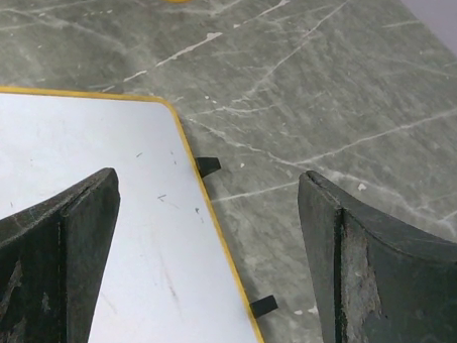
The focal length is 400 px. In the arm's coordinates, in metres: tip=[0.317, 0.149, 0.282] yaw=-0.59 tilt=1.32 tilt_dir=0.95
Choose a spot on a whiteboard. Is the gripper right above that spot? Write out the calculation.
Whiteboard: pixel (172, 311)
Going straight down, the gripper lands at: (186, 254)
Offset right in the picture ≈ -0.011 m
Offset up in the picture ≈ -0.047 m
Picture right, in the arm's axes = (cos(yaw), sin(yaw)) = (cos(-0.59), sin(-0.59)) = (0.831, -0.556)
Picture up, in the arm's axes = (-sin(yaw), cos(yaw)) = (0.556, 0.831)
Move = offset right × picture right + offset up × picture up = -0.011 × (0.831, -0.556) + (-0.047) × (0.556, 0.831) = (-0.035, -0.033) m
Goal = tip + move = (0.317, 0.149) + (-0.035, -0.033) = (0.282, 0.116) m
Length of the move = √((-0.035)² + (-0.033)²) = 0.048 m
Lined up (within 0.02 m)? 0.048 ≥ 0.02, so no
